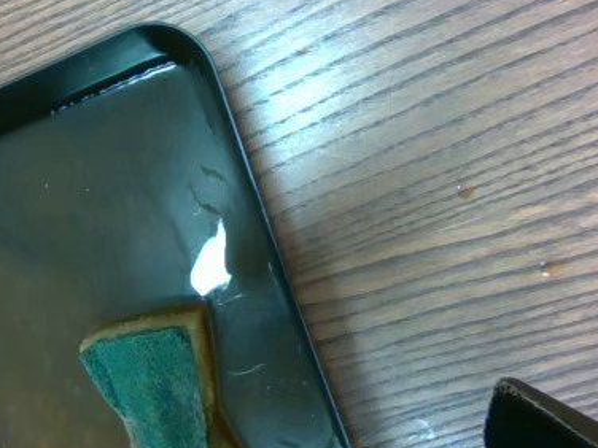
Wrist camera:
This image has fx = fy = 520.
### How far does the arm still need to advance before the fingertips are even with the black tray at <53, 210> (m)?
0.14 m.

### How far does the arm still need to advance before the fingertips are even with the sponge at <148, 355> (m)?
0.10 m.

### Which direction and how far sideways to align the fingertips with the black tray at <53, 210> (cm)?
9 cm left.

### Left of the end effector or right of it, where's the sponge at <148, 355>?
Left.

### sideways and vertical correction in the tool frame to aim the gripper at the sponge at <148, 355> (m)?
0.04 m left, 0.07 m down.

